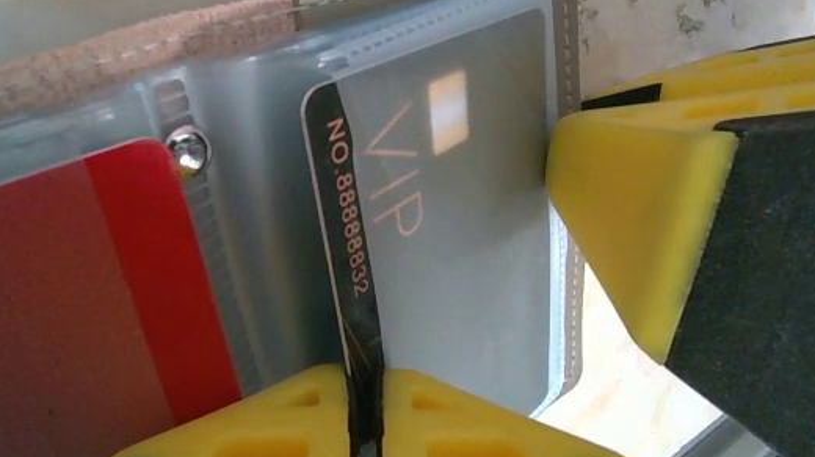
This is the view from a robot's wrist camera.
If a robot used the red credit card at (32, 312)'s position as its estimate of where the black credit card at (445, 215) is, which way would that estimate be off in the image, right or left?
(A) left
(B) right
A

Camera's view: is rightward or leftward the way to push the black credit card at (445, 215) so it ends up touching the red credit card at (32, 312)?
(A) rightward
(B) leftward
B

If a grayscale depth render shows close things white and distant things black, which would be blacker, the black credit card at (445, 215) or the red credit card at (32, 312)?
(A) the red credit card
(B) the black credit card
B

